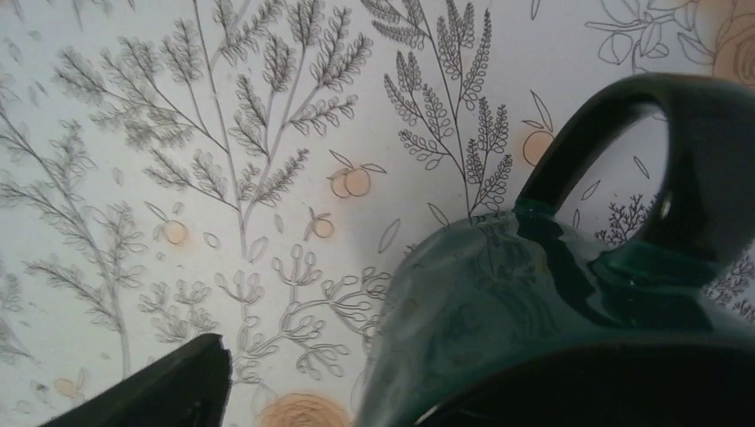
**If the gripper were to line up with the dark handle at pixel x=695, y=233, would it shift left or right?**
Right

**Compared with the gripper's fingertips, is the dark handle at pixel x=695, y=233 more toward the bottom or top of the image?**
Top

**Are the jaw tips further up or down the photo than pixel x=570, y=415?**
Up

